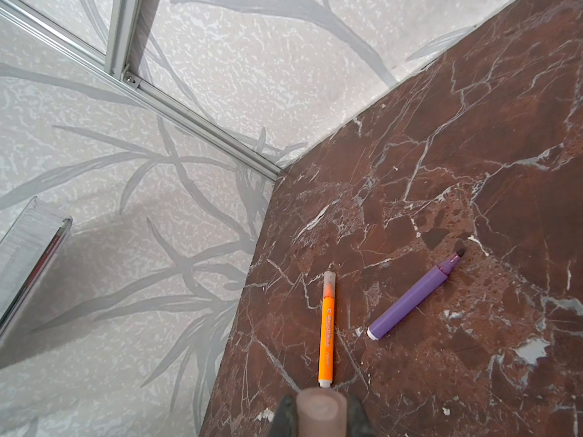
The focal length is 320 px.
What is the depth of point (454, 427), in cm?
23.8
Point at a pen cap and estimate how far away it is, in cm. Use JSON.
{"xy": [329, 274], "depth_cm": 42.8}
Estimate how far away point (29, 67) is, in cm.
58.3
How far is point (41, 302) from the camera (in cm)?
53.2
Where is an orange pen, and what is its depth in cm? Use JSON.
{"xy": [325, 350], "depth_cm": 37.0}
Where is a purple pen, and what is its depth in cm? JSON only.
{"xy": [416, 293], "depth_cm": 30.0}
